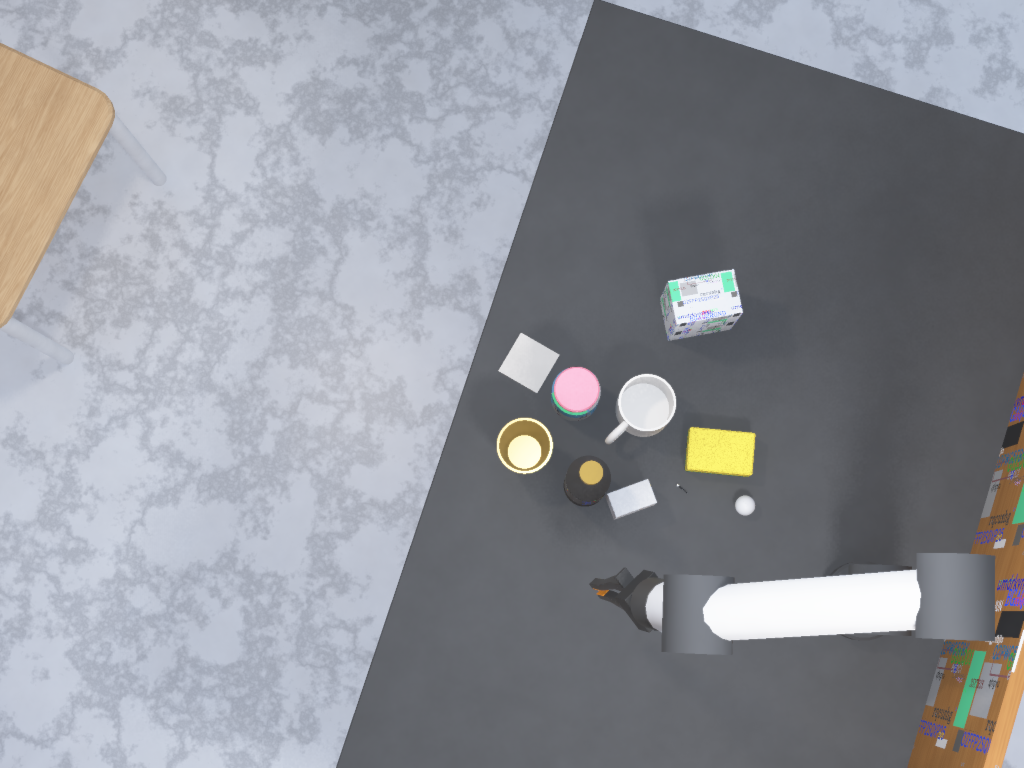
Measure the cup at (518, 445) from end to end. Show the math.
Physical size ≈ 7.5 cm
Edge pixels: (497, 445), (551, 445)
Size in pixels = 551 − 497 = 54 px
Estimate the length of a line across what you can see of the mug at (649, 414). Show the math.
Physical size ≈ 7.8 cm
Edge pixels: (616, 405), (669, 420)
Size in pixels = √((669 − 616)² + (420 − 405)²) = 55 px
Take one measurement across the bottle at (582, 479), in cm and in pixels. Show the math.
Physical size ≈ 5.9 cm
Edge pixels: (566, 474), (608, 488)
Size in pixels = √((608 − 566)² + (488 − 474)²) = 44 px
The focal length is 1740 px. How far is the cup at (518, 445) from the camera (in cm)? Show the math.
Distance from the camera = focal length × physical size / size in pixels = 1740 × 7.5 / 54 = 241.7 cm
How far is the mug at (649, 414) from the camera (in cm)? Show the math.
Distance from the camera = focal length × physical size / size in pixels = 1740 × 7.8 / 55 = 246.8 cm
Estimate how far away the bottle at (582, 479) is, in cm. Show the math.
Distance from the camera = focal length × physical size / size in pixels = 1740 × 5.9 / 44 = 233.3 cm
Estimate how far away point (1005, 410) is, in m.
2.46
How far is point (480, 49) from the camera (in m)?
3.34
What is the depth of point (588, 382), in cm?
237.1
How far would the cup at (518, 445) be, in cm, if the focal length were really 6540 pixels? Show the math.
Distance from the camera = focal length × physical size / size in pixels = 6540 × 7.5 / 54 = 908.3 cm
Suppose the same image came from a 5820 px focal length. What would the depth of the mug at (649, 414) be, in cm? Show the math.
Distance from the camera = focal length × physical size / size in pixels = 5820 × 7.8 / 55 = 825.4 cm
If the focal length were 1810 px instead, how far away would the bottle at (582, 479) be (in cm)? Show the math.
Distance from the camera = focal length × physical size / size in pixels = 1810 × 5.9 / 44 = 242.7 cm
